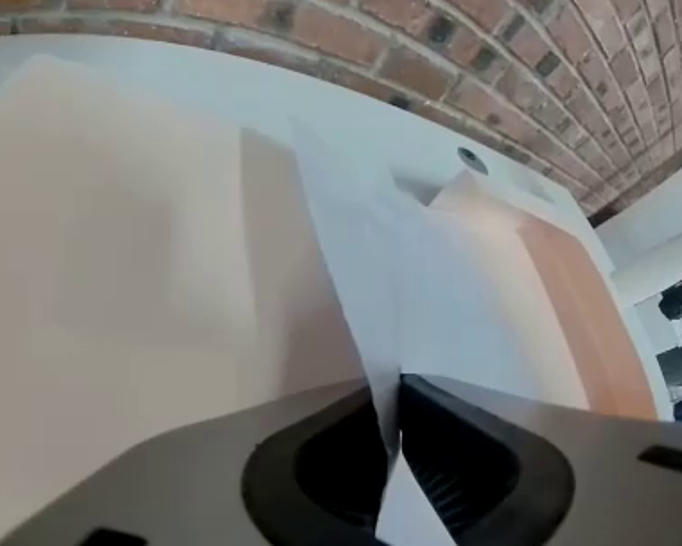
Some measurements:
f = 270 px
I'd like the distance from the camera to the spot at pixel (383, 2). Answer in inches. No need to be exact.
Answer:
~8 in
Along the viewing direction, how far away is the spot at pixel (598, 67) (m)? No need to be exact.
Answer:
~0.25 m
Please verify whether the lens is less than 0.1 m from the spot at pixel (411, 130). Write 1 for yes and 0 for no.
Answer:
0
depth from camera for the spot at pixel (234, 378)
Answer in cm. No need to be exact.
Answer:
~13 cm
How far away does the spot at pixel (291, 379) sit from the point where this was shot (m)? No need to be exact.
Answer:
~0.14 m
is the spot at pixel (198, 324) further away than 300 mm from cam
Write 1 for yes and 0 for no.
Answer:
0
